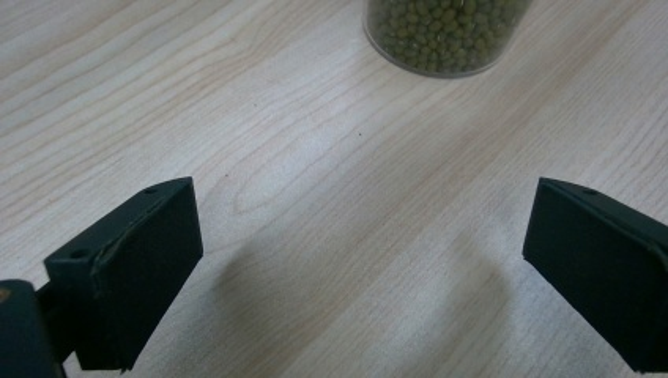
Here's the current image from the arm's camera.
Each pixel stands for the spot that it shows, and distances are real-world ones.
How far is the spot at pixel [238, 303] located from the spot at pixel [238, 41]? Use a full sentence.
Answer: distance from the spot at pixel [238, 303] to the spot at pixel [238, 41] is roughly 8.6 centimeters
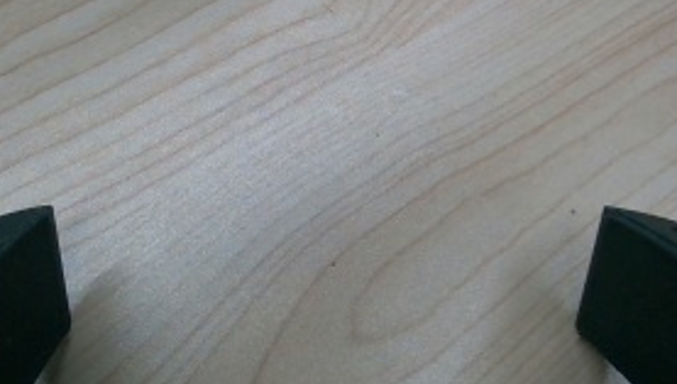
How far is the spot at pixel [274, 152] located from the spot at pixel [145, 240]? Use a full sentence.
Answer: distance from the spot at pixel [274, 152] to the spot at pixel [145, 240] is roughly 2.6 centimeters
